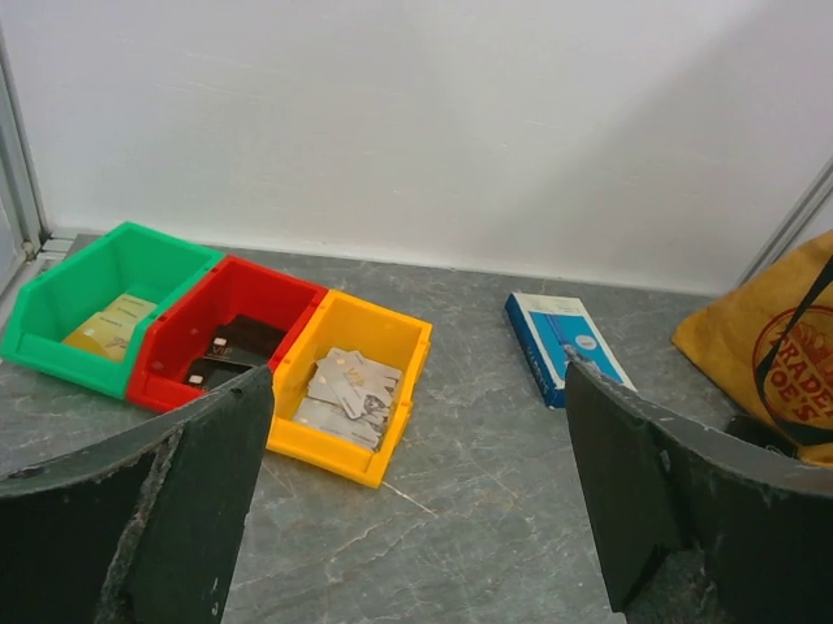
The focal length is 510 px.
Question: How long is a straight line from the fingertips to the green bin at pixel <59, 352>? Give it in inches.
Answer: 17.5

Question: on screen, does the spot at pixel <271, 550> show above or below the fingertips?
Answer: below

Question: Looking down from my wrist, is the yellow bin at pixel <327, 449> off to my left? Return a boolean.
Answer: true

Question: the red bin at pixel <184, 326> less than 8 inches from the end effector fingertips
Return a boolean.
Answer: false

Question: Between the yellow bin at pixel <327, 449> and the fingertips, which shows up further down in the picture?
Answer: the yellow bin at pixel <327, 449>

